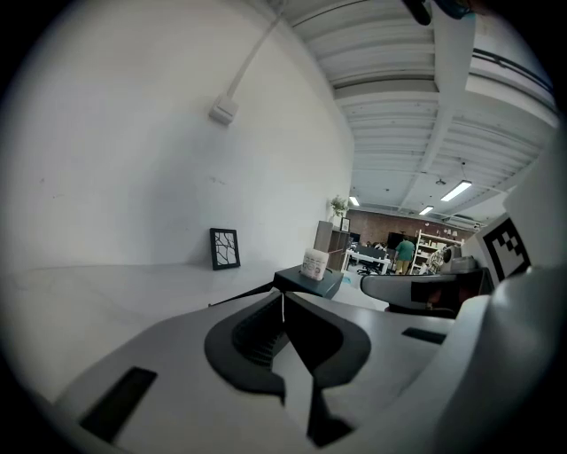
What is the distance between the camera and the point at (259, 272)? Tell me briefly.
Answer: About 51.4cm from the camera.
Which of the point at (299, 249) and the point at (236, 113) is at the greater distance from the camera? Tell me briefly.
Answer: the point at (299, 249)
I'd like the distance from the camera to the point at (357, 207). Tell me briefly.
Answer: 477.4cm or so.
Between the point at (226, 135) and the point at (351, 246), what's closest to the camera? Tell me briefly.
Answer: The point at (226, 135) is closest.
Need depth of the point at (402, 230) from the camera. Tell me briefly.
Answer: Maybe 418.5cm.
Judging from the image, how far is the point at (351, 246) from the point at (236, 113)? Tell me briefly.
Answer: I'd say 403.7cm.
